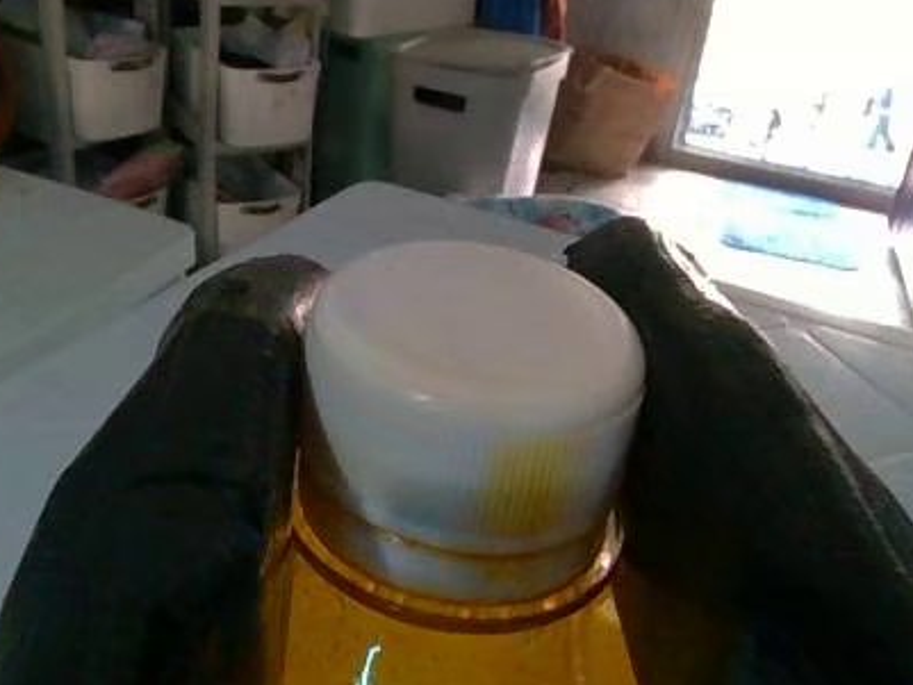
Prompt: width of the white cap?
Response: The white cap has a width of 0.024 m.

